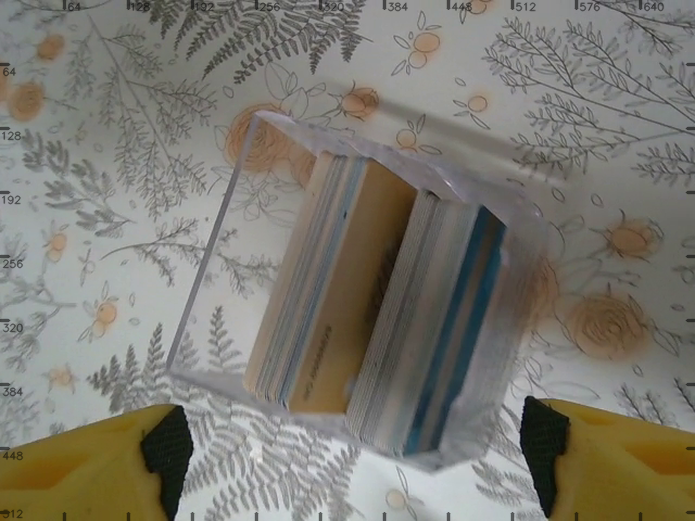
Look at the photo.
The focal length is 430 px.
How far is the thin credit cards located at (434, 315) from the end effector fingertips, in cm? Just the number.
5.3
